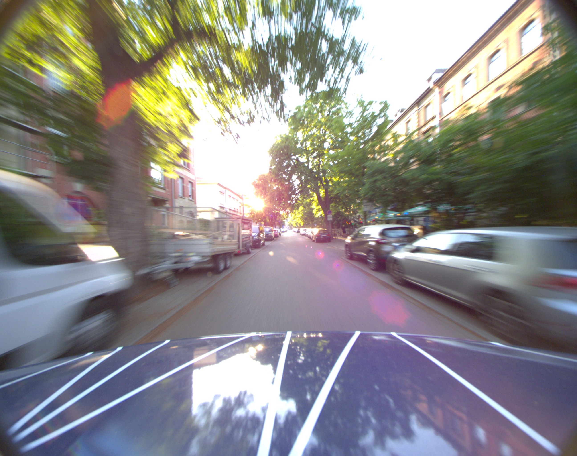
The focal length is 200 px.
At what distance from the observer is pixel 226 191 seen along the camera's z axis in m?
38.7

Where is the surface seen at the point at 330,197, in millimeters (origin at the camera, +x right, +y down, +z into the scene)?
(5254, -4175, 25837)

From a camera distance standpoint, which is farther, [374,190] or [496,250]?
[374,190]

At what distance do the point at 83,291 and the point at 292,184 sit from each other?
20558 millimetres

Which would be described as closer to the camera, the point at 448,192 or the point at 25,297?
the point at 25,297

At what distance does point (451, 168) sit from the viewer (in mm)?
8327

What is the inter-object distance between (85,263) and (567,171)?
1037 cm

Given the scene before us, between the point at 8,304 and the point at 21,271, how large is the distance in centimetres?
36

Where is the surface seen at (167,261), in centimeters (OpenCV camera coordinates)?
(-317, 81, 524)

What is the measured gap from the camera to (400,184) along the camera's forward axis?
32.7 feet

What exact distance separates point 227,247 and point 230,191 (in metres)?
35.3

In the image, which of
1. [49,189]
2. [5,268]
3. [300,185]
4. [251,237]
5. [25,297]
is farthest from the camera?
[300,185]

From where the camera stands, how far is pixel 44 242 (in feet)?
6.60

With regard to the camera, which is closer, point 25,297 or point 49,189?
point 25,297

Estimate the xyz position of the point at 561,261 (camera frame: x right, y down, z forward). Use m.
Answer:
(2.90, 0.33, 2.16)

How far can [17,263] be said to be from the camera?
1.81m

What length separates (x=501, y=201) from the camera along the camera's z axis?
702 cm

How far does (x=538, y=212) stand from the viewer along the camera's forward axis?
6546mm

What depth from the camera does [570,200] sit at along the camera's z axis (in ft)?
22.5

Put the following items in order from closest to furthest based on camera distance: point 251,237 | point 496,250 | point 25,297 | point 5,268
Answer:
point 5,268
point 25,297
point 496,250
point 251,237

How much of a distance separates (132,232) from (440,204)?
12086 mm

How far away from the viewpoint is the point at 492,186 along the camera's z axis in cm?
665

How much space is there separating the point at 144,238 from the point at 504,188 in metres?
11.0
